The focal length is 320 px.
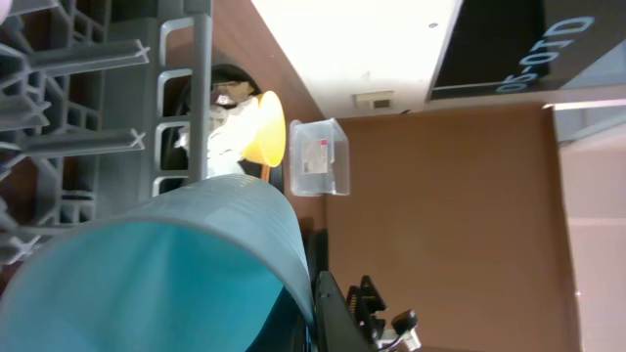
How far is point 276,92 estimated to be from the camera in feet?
2.26

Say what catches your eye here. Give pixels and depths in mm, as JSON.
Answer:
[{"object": "cup", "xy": [147, 279], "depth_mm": 107}]

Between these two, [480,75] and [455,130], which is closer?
[480,75]

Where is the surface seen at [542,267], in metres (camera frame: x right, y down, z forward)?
(0.738, 0.292, 1.012)

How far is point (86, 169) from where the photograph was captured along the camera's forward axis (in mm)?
233

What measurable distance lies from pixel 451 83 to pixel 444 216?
449 mm

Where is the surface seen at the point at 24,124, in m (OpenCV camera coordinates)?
(-0.119, -0.022, 0.130)

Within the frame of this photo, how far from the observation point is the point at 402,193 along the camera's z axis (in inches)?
45.38

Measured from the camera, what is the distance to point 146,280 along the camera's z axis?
106 millimetres

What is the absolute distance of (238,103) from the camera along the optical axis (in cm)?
42.4

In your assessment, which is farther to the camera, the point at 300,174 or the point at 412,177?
the point at 412,177

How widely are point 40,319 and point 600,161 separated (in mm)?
2450

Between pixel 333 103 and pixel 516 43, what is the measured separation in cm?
54.4

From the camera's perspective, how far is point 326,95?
1.02 metres

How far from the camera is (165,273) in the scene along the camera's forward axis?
0.11 metres

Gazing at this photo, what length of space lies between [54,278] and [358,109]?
3.702 ft

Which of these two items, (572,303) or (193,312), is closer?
(193,312)

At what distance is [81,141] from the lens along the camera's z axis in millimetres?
184
